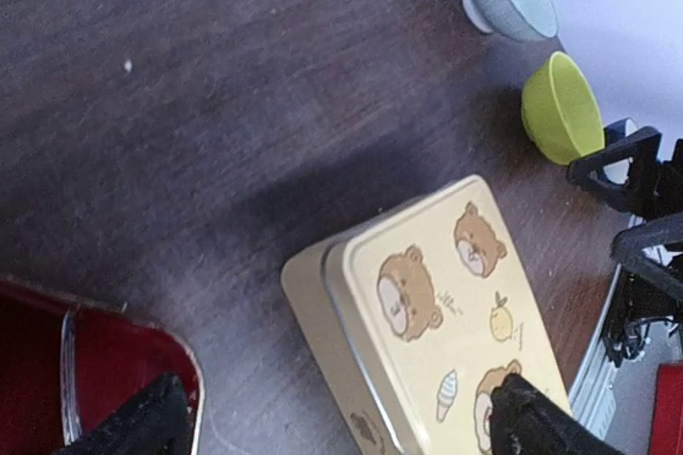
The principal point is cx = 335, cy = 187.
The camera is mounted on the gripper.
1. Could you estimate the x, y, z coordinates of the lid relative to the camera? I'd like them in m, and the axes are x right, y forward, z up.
(0.042, 0.178, -0.047)
